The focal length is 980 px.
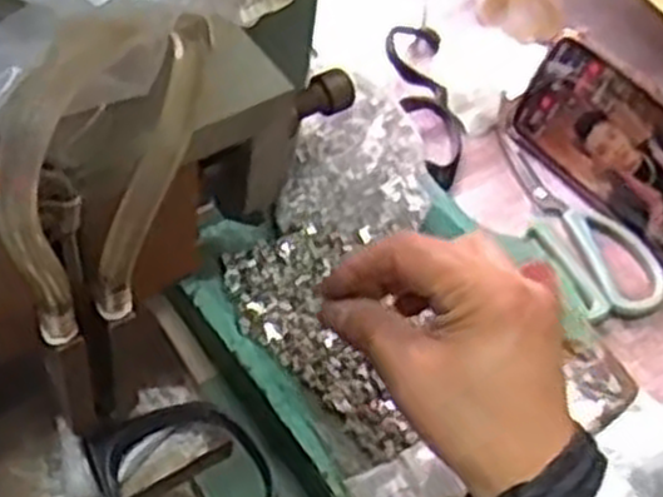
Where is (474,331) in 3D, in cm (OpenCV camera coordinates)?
(5.0, 2.9, 36.9)

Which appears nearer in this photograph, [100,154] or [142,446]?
[100,154]

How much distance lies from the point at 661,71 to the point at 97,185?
0.574 m

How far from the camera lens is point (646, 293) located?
594 millimetres

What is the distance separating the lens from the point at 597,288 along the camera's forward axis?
0.590 meters

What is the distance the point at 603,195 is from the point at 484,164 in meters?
0.072

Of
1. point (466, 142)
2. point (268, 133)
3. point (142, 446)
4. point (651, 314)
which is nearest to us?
point (268, 133)

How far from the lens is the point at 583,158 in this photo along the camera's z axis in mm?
631

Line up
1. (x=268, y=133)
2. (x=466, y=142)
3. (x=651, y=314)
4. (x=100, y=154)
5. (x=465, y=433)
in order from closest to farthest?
1. (x=100, y=154)
2. (x=268, y=133)
3. (x=465, y=433)
4. (x=651, y=314)
5. (x=466, y=142)

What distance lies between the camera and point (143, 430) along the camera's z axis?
30.0 centimetres

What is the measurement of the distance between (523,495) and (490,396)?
0.035 metres

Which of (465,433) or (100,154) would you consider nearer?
(100,154)

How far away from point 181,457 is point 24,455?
0.161 feet

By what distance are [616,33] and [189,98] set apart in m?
0.568

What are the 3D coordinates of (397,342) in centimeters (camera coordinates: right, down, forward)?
(2.3, 3.5, 37.8)

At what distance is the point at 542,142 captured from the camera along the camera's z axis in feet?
2.128

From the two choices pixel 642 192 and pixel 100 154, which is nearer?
pixel 100 154

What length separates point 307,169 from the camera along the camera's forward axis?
50.1 cm

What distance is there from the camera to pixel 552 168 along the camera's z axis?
0.645 m

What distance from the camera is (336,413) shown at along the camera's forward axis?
1.490 ft

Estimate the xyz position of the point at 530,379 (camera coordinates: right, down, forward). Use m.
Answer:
(0.069, 0.046, 0.367)

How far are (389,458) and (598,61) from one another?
11.47 inches

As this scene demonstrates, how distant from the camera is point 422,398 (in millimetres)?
368
